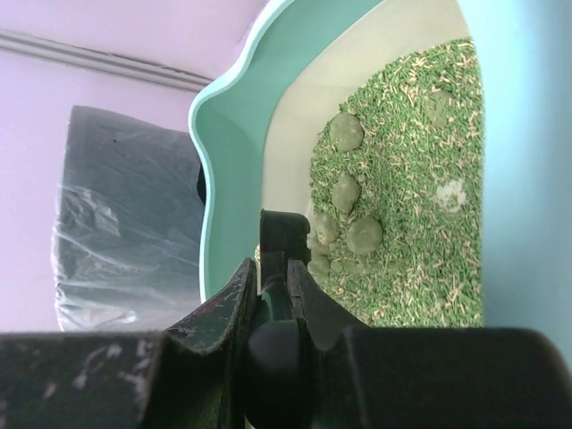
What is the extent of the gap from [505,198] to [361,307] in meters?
0.256

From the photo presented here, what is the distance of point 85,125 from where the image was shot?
0.341m

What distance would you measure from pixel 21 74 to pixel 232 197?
2.083ft

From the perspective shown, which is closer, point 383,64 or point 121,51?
point 383,64

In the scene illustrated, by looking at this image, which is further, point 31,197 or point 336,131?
point 31,197

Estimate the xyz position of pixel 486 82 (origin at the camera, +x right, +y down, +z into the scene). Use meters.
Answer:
(0.055, -0.037, 0.096)

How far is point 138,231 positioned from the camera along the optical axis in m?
0.329

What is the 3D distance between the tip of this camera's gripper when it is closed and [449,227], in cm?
16.9

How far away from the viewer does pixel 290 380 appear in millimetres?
76

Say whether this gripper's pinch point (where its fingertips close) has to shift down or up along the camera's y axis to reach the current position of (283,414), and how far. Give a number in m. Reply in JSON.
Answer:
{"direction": "down", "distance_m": 0.022}

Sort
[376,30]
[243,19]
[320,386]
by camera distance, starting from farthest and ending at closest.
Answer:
[243,19] > [376,30] > [320,386]

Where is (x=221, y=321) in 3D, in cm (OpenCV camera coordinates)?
(-1.5, 2.5, 8.3)

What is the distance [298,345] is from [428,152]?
0.811ft

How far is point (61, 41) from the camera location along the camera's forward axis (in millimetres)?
694

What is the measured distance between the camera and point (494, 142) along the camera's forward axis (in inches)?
3.65

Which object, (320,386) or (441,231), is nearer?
(320,386)

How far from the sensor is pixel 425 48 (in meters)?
0.270

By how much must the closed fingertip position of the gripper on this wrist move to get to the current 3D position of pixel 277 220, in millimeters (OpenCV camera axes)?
(-1, -19, 40)

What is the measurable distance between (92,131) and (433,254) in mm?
330

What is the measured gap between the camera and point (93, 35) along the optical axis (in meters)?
0.678

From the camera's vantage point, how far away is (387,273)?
1.012 ft

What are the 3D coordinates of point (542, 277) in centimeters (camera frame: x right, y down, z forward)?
(6.1, 1.4, 8.2)

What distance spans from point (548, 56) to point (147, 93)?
0.839 meters

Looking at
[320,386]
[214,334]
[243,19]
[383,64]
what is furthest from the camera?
[243,19]

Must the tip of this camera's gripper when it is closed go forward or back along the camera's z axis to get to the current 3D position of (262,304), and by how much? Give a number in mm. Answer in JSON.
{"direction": "back", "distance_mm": 31}

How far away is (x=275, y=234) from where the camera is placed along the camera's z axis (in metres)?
0.185

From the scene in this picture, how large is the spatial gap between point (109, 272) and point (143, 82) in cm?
61.4
